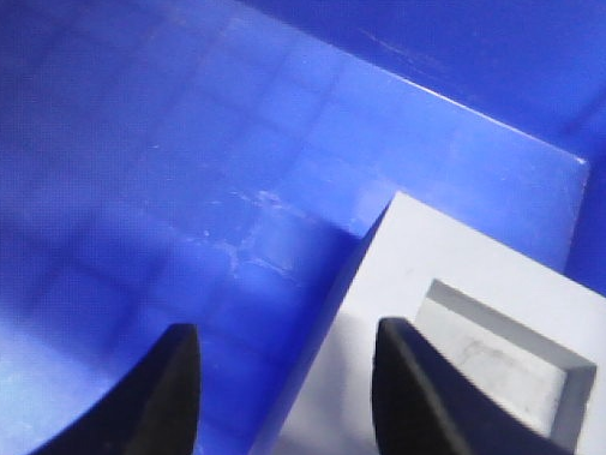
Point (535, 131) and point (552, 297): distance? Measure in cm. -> The distance is about 14.0 centimeters.
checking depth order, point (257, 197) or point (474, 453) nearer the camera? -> I'd say point (474, 453).
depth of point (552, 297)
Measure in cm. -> Depth: 18.7 centimeters.
